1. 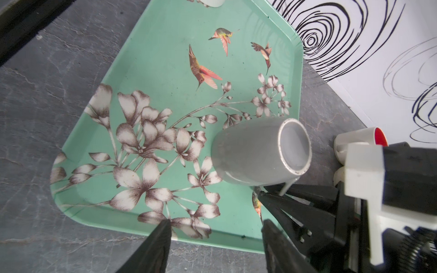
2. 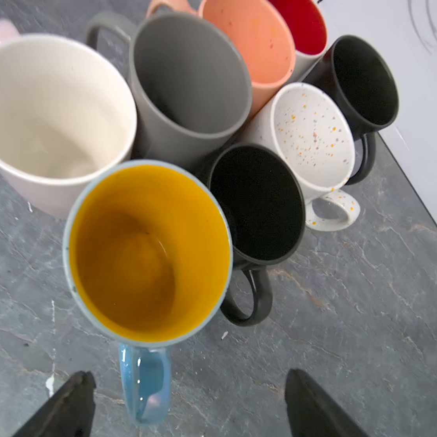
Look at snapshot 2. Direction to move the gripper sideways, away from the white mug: left.
